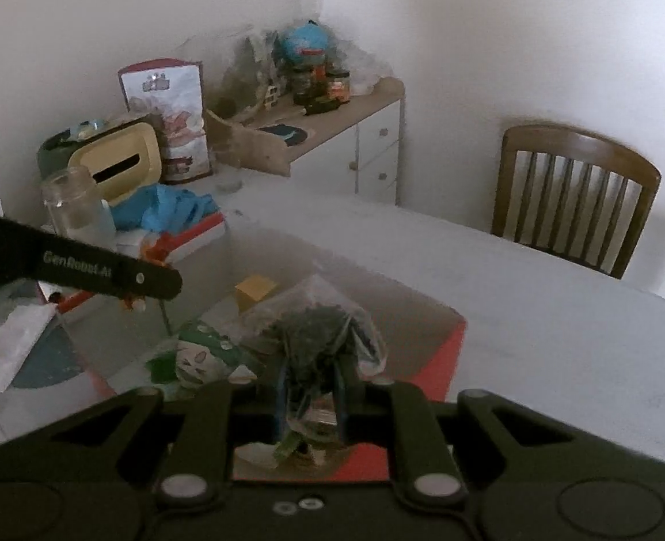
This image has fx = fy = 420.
### depth of the bag at (322, 325)
141 millimeters

### I'd like the distance from the camera to the spot at pixel (46, 171).
588 millimeters

### How far from the camera would you say the spot at pixel (391, 185) is?
1303 millimeters

### Which is further off, the spot at pixel (140, 21) or the spot at pixel (376, 46)?
the spot at pixel (376, 46)

